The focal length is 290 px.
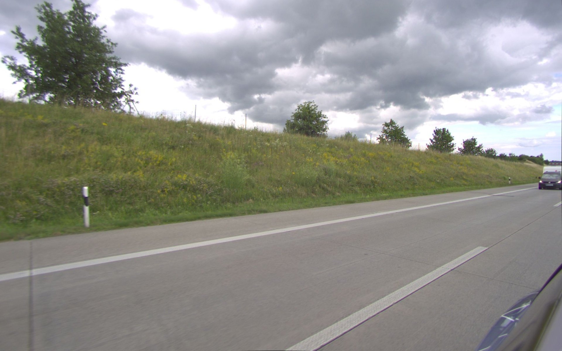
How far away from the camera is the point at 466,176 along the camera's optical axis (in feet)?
130

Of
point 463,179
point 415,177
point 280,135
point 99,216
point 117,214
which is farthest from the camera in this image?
point 463,179

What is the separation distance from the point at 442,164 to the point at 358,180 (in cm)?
2450

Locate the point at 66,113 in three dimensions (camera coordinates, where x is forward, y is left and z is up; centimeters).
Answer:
(1625, 1181, 316)

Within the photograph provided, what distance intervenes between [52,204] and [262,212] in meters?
6.98

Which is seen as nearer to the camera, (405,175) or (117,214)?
(117,214)

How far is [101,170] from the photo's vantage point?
12.5 metres

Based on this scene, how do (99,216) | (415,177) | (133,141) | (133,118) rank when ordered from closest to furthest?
(99,216)
(133,141)
(133,118)
(415,177)

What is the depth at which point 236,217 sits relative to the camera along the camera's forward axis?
30.8 feet

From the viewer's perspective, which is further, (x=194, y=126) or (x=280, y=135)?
(x=280, y=135)

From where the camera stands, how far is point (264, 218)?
9.32m

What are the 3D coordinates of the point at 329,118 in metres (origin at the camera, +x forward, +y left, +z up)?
(36.66, -6.56, 6.52)

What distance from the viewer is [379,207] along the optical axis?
12270mm

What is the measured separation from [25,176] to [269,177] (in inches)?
440

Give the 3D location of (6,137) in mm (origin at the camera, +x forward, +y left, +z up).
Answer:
(12162, 11344, 1376)

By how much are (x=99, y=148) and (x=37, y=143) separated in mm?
2307

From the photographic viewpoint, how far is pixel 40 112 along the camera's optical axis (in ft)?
50.8

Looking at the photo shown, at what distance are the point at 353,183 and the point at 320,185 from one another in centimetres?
343

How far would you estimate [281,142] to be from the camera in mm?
24066

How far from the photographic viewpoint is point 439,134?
70.3 meters

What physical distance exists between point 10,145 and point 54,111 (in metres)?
4.69

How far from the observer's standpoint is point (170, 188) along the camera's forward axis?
41.6ft

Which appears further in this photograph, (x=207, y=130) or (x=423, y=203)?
(x=207, y=130)
